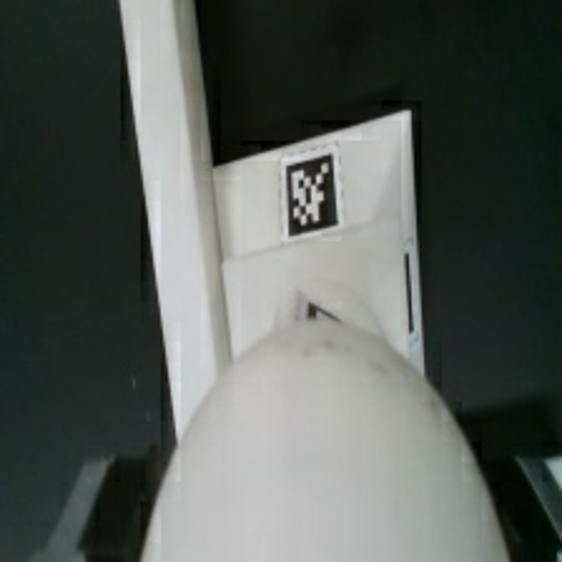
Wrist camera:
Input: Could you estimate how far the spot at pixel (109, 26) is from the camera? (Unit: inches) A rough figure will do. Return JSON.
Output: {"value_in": 7}
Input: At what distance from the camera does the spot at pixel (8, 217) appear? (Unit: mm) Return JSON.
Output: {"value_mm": 200}
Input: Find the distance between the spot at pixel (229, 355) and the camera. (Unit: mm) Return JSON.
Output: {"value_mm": 176}
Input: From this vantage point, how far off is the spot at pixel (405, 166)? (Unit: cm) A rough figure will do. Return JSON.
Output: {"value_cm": 17}
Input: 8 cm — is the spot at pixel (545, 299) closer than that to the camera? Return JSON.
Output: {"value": false}
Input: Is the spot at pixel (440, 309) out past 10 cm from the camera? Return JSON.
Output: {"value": true}
